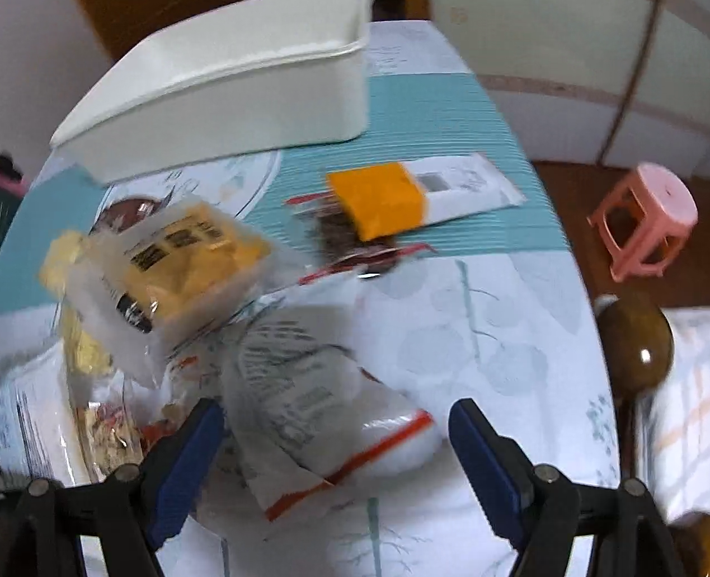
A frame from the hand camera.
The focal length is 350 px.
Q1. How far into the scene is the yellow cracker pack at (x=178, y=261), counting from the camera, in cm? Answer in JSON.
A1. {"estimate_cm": 15.1}

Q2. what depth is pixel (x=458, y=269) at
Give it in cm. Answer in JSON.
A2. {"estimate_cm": 19.6}

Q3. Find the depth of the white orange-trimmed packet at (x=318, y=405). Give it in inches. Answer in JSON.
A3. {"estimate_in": 4.6}

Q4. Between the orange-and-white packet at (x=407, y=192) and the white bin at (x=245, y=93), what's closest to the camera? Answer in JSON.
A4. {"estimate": "orange-and-white packet"}

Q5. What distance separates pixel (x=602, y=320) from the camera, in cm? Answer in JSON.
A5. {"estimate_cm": 28.8}

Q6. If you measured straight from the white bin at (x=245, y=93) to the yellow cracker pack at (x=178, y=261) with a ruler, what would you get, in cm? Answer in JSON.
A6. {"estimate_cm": 13.6}

